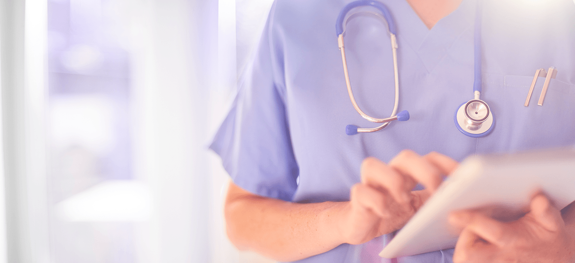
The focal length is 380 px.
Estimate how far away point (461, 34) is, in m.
0.44
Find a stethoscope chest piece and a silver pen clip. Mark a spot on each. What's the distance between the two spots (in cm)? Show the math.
Stethoscope chest piece: pixel (474, 118), depth ~ 39.9 cm
Silver pen clip: pixel (533, 84), depth ~ 41.1 cm
Offset in the image plane ~ 7.9 cm
Depth offset = 41.1 - 39.9 = 1.2 cm
Total distance = sqrt(offset in the image plane**2 + depth offset**2) = sqrt(7.9**2 + 1.2**2) = 8.0 cm
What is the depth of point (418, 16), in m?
0.46
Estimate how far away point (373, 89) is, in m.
0.43
